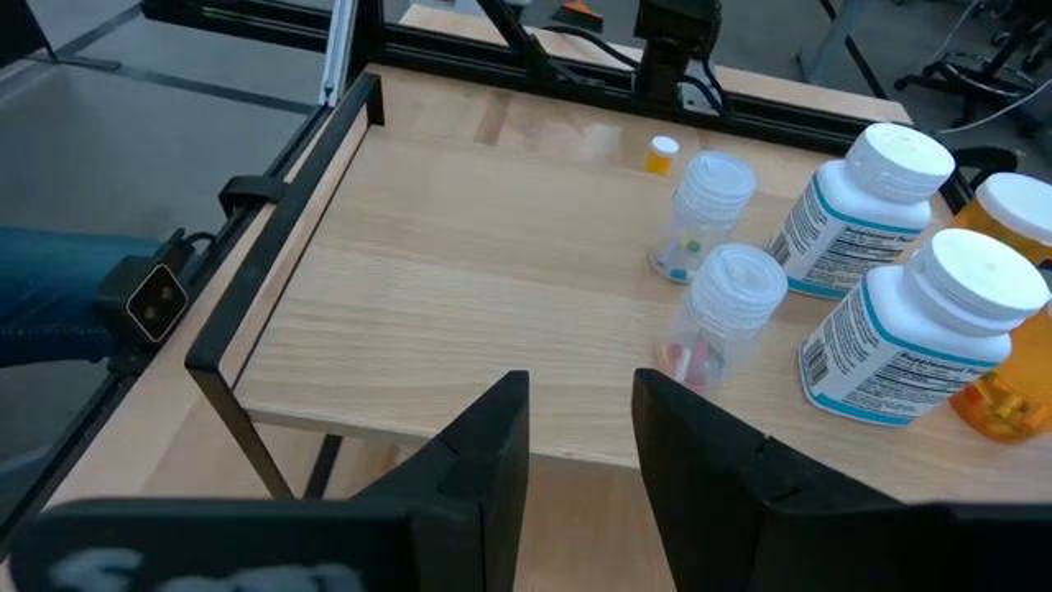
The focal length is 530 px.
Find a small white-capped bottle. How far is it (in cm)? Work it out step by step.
Position in the image: (860, 214)
Edge pixels: (817, 170), (902, 250)
Size in the image = sqrt((902 - 817)**2 + (250 - 170)**2) = 117 px
Physical size ~ 5.4 cm
Distance from the camera = focal length * physical size / size in the image = 530 * 5.4 / 117 = 24.5 cm
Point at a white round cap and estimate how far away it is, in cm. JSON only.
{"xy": [899, 163], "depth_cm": 22.0}
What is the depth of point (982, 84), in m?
2.542
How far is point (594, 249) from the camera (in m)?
0.282
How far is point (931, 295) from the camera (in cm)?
18.4
